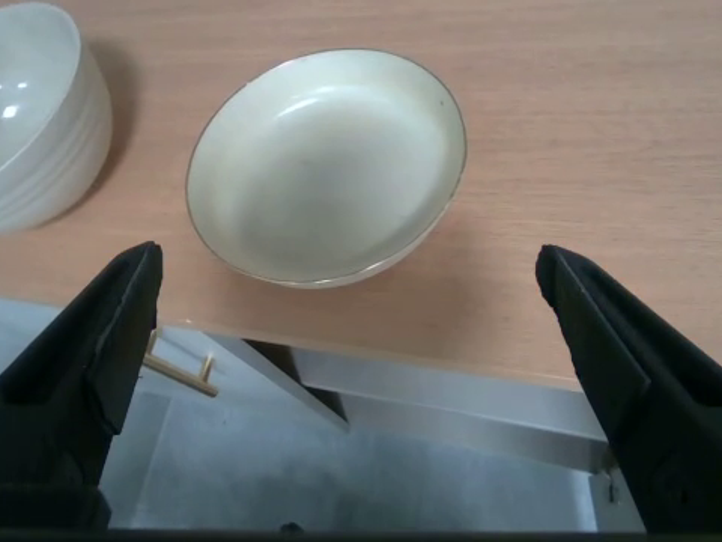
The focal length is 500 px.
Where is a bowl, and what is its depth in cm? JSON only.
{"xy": [327, 164], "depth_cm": 25.6}
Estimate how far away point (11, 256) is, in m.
0.28
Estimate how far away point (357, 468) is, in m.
0.92
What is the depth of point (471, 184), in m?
0.23
